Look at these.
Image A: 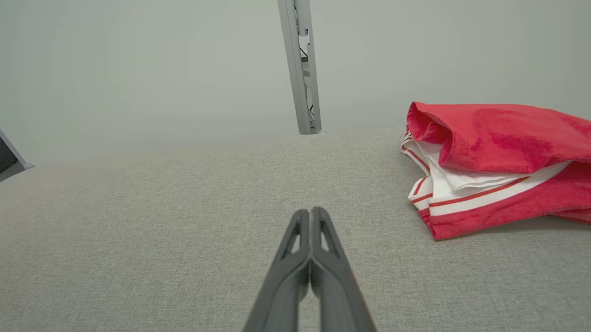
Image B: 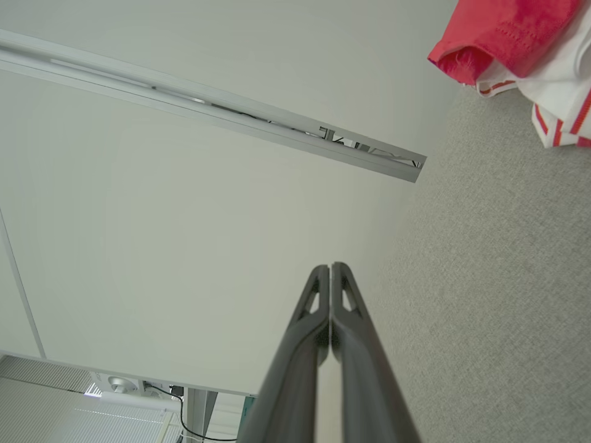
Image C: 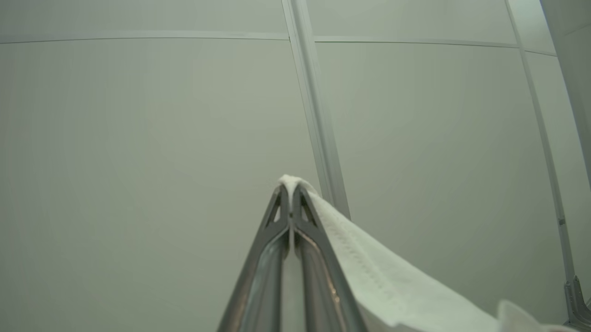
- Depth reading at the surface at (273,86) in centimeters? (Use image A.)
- ~76.2 centimeters.
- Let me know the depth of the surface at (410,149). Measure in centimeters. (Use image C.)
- ~52.2 centimeters.
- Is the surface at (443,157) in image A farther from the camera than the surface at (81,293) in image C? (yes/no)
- No.
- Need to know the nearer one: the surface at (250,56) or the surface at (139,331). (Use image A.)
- The surface at (139,331).
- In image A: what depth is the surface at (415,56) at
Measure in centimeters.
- ~68.7 centimeters.
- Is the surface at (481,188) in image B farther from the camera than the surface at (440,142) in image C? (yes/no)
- No.
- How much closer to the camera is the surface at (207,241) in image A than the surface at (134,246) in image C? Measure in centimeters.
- 5.8 centimeters.
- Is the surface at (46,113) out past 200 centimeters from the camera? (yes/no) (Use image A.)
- No.
